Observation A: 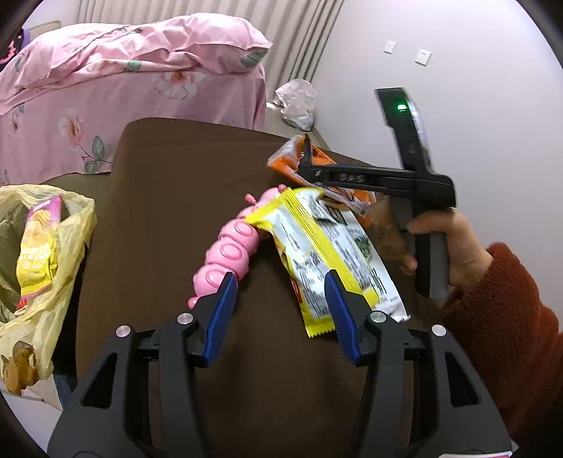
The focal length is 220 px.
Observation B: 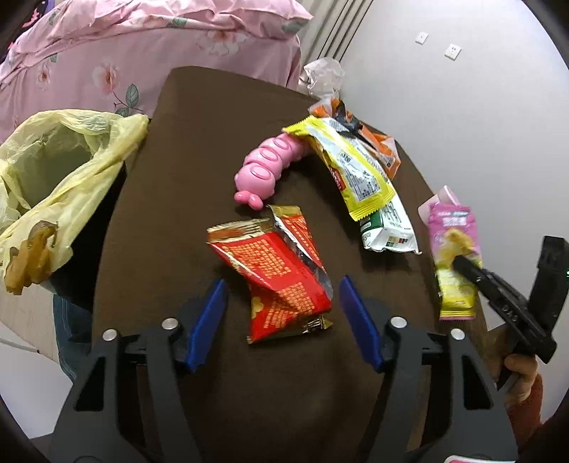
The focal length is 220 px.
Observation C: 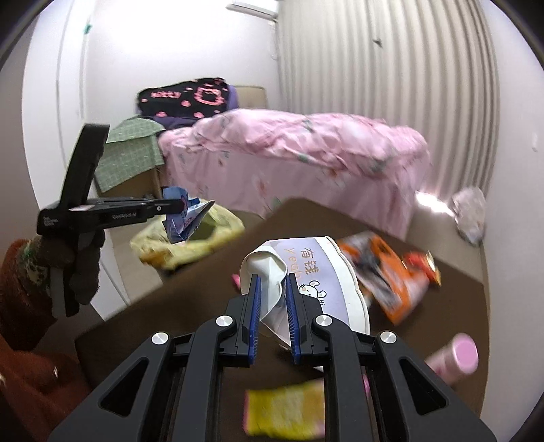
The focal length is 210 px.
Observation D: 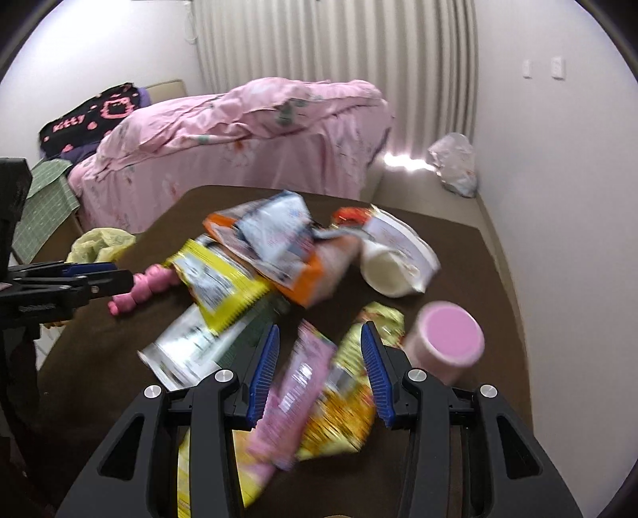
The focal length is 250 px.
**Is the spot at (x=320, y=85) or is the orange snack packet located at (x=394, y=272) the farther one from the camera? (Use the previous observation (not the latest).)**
The spot at (x=320, y=85)

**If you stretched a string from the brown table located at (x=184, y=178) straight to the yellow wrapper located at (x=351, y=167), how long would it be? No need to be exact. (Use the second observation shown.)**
14 cm

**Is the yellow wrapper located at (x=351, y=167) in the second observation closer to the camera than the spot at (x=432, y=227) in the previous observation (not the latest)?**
Yep

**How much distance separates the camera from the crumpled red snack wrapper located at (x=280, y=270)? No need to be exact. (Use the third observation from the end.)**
12 cm

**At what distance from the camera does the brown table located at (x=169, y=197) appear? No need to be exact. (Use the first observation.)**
19 cm

